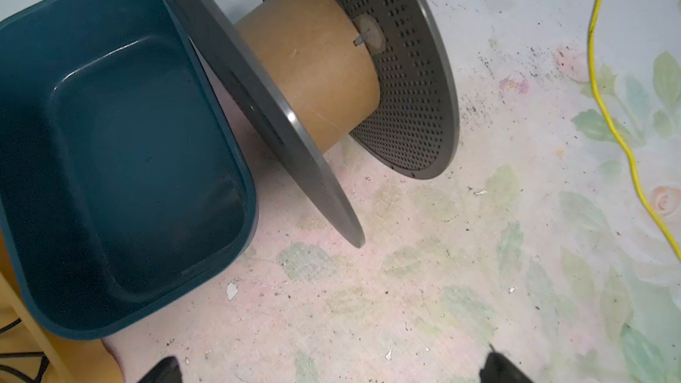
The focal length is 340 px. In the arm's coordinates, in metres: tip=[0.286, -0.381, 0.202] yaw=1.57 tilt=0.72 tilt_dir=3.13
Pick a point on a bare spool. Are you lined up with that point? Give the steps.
Bare spool: pixel (308, 64)
Spot straight below the gripper: (323, 303)
Gap right in the picture ≈ -0.008 m
Gap up in the picture ≈ 0.118 m
Picture right, in the arm's axes = (cos(yaw), sin(yaw)) = (cos(1.57), sin(1.57)) = (0.001, 1.000)
Picture up, in the arm's axes = (-sin(yaw), cos(yaw)) = (-1.000, 0.001)
Move = gap right × picture right + gap up × picture up = -0.008 × (0.001, 1.000) + 0.118 × (-1.000, 0.001) = (-0.118, -0.008) m
Target = tip + move = (0.286, -0.381) + (-0.118, -0.008) = (0.168, -0.389) m
Distance to move = √((-0.118)² + (-0.008)²) = 0.118 m
Lined up (within 0.02 m)? 0.118 ≥ 0.02, so no
